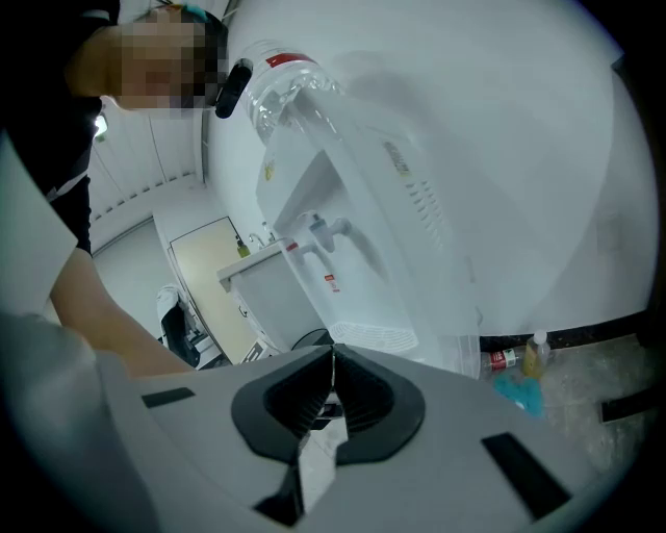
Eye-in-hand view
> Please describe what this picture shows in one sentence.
A tilted wide-angle view shows a gripper in front of a white water dispenser topped with a clear bottle, with a person whose face is pixelated at the upper left and a few items on the floor to the right.
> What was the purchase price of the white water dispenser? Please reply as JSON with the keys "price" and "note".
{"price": null, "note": "The purchase price cannot be determined from the photo."}
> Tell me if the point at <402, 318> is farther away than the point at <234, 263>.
Nope
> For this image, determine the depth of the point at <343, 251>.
About 10.4 inches
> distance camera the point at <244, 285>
About 26.5 inches
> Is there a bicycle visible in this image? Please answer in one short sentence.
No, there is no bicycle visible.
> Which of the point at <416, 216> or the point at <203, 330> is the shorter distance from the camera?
The point at <416, 216>
